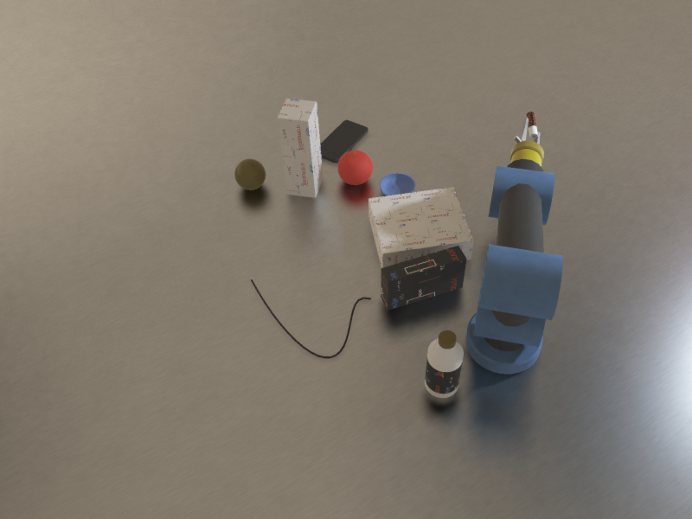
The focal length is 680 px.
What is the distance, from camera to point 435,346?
1169 millimetres

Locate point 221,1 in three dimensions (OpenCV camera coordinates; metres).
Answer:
(-0.409, -0.845, 2.231)

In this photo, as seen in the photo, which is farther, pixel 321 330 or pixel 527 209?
pixel 321 330

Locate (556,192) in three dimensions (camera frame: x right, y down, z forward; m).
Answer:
(0.489, -0.156, 1.583)

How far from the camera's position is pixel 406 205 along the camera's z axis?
1.49 metres

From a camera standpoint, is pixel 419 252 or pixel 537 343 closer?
pixel 537 343

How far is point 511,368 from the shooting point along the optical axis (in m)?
1.25

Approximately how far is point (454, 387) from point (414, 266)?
0.812ft

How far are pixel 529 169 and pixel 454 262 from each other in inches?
10.37

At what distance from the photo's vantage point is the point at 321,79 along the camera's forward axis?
1919 millimetres

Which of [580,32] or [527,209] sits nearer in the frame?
[527,209]

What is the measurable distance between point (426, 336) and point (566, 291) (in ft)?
1.02

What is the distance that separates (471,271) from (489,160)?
362 millimetres

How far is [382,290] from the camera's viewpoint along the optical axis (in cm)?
136.7

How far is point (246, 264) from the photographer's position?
1472 mm

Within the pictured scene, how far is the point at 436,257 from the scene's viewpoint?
134.3cm

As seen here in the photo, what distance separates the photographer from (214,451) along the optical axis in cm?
118.8

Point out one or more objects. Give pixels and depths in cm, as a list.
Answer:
- box [422,277]: 133.4 cm
- phone [342,140]: 172.4 cm
